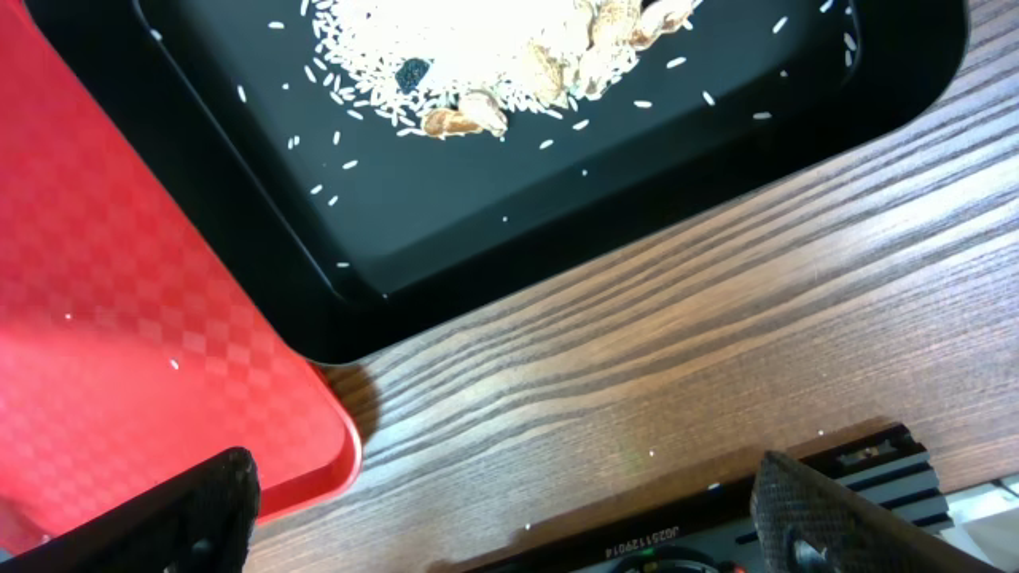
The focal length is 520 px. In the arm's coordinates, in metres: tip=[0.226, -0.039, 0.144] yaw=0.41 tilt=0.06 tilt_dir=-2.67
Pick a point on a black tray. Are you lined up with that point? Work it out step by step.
Black tray: at (465, 215)
Spot straight below the gripper: (527, 221)
Error right in the image ≈ -0.028 m
Error up in the image ≈ 0.001 m
Image right, in the arm's axes = (cos(yaw), sin(yaw)) = (cos(0.41), sin(0.41)) = (0.917, 0.399)
Image up, in the arm's axes = (-sin(yaw), cos(yaw)) = (-0.399, 0.917)
Move = error right × image right + error up × image up = -0.028 × (0.917, 0.399) + 0.001 × (-0.399, 0.917) = (-0.026, -0.010) m
New position = tip + move = (0.226, -0.039) + (-0.026, -0.010) = (0.200, -0.049) m
Distance to move = √((-0.026)² + (-0.010)²) = 0.028 m
Lined up (within 0.02 m)? 0.028 ≥ 0.02, so no
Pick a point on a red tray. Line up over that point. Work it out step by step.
Red tray: at (153, 376)
Spot straight below the gripper: (527, 221)
Error right in the image ≈ -0.211 m
Error up in the image ≈ -0.098 m
Image right, in the arm's axes = (cos(yaw), sin(yaw)) = (cos(0.41), sin(0.41)) = (0.917, 0.399)
Image up, in the arm's axes = (-sin(yaw), cos(yaw)) = (-0.399, 0.917)
Move = error right × image right + error up × image up = -0.211 × (0.917, 0.399) + (-0.098) × (-0.399, 0.917) = (-0.154, -0.174) m
New position = tip + move = (0.226, -0.039) + (-0.154, -0.174) = (0.072, -0.213) m
Distance to move = √((-0.154)² + (-0.174)²) = 0.232 m
Lined up to begin with (within 0.02 m)? 0.232 ≥ 0.02, so no
